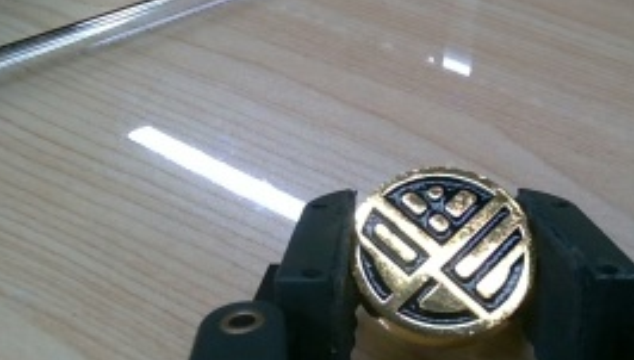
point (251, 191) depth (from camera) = 13.6 cm
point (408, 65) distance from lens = 15.2 cm
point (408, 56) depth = 15.4 cm
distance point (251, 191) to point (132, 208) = 3.0 cm
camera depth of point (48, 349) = 12.1 cm
